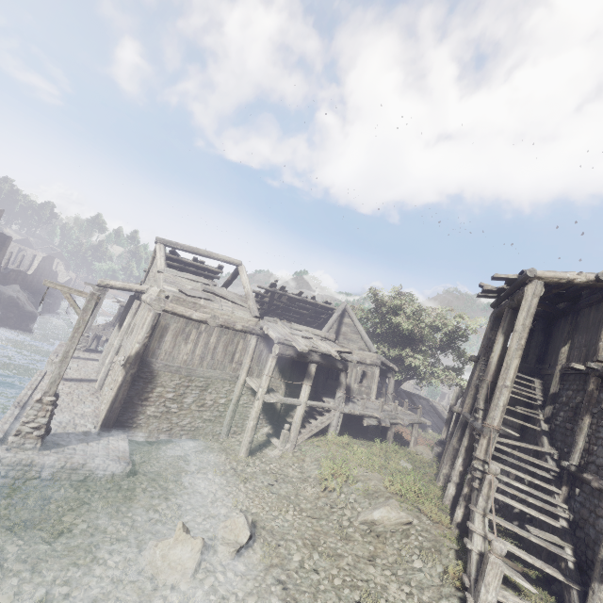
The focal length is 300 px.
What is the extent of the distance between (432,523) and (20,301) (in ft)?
128

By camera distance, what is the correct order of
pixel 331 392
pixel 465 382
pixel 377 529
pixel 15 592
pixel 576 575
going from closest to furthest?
pixel 15 592
pixel 576 575
pixel 377 529
pixel 331 392
pixel 465 382

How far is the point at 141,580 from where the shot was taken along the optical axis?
6.44 metres

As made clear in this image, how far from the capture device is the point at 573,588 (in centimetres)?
667

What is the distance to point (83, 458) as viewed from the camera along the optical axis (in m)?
9.63

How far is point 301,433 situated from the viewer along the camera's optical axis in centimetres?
1467

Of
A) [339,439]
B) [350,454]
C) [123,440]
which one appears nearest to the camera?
[123,440]

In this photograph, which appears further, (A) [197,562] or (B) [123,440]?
(B) [123,440]

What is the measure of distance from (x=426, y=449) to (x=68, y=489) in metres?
18.4

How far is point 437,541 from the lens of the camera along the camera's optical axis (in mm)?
8555

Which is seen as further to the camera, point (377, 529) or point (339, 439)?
point (339, 439)

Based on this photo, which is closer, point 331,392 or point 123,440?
point 123,440

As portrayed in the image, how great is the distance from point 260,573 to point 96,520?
14.8 ft

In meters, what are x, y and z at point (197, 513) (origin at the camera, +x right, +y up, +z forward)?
(-3.09, -6.30, 8.95)

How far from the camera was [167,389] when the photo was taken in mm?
13234

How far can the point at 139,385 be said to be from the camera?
12656 millimetres

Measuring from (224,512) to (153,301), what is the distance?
837cm

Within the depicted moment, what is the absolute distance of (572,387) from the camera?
1002cm

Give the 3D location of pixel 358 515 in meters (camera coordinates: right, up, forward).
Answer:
(1.84, -6.94, 9.76)

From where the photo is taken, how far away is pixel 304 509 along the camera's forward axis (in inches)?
398

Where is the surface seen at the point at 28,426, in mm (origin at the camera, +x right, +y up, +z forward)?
(-8375, -3833, 9258)

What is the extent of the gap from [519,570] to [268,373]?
393 inches

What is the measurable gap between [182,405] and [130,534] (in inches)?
243
